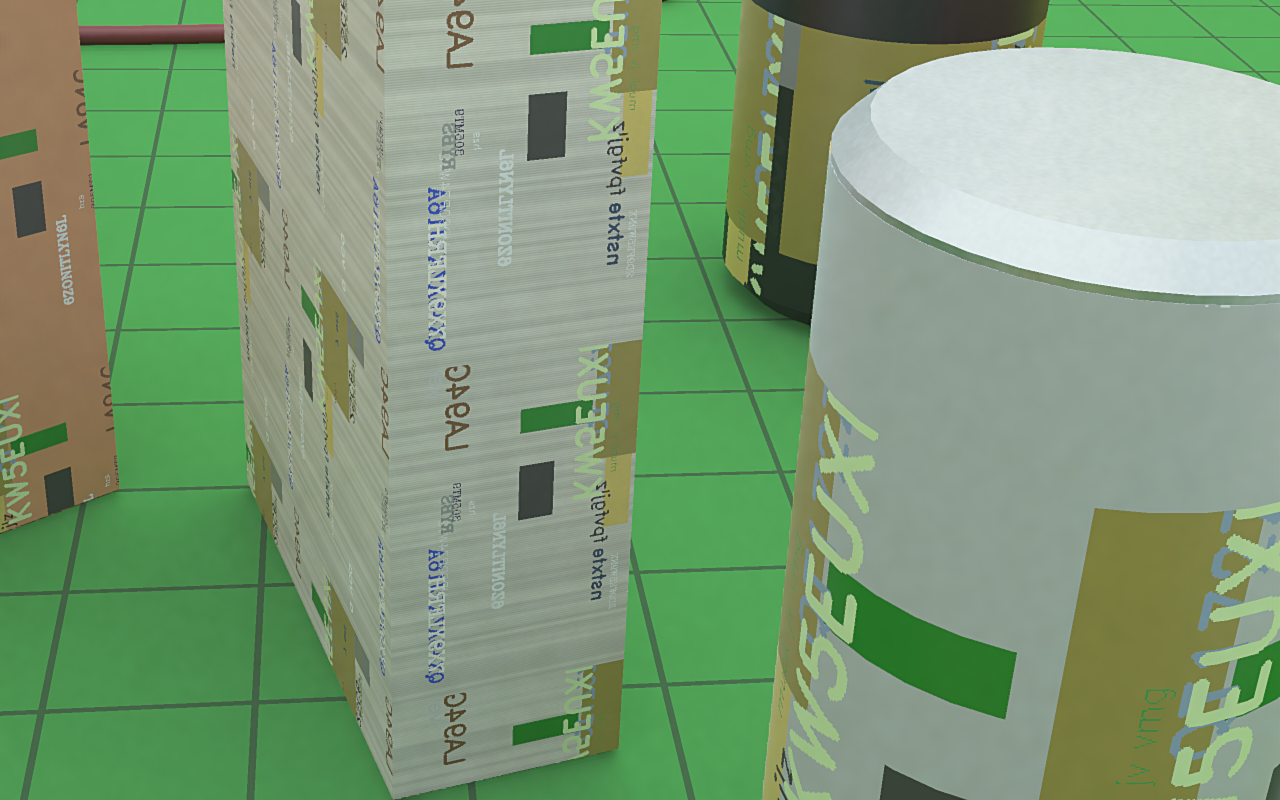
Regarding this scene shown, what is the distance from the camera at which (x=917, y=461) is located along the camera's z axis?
0.213 meters

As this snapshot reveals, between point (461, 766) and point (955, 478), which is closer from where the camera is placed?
point (955, 478)

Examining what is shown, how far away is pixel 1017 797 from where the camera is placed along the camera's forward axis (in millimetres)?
224

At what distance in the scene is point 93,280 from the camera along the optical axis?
0.349 metres

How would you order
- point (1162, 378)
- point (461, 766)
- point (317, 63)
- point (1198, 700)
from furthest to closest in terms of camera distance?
point (461, 766) → point (317, 63) → point (1198, 700) → point (1162, 378)

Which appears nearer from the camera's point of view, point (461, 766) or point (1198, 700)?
point (1198, 700)

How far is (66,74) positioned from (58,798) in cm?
11.9

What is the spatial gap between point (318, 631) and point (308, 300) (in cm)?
6.2

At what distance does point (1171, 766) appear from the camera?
222mm

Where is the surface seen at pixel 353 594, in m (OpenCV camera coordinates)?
(-0.044, 0.030, 0.303)

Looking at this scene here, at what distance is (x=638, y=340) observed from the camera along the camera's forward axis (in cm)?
27.6

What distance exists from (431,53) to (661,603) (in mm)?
134

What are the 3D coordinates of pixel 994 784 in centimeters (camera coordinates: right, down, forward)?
(4.0, 4.4, 22.4)

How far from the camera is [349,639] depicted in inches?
12.21

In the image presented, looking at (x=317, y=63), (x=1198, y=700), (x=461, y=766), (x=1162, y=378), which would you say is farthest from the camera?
(x=461, y=766)

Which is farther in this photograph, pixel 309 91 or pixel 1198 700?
pixel 309 91

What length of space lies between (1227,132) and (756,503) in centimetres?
17.1

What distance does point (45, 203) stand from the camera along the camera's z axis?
0.336m

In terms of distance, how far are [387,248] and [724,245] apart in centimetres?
21.4

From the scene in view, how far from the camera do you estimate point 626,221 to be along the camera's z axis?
0.266 meters

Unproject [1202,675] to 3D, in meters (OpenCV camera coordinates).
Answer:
(0.062, 0.030, 0.216)

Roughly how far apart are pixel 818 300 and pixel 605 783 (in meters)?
0.108

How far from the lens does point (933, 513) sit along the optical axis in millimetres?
213
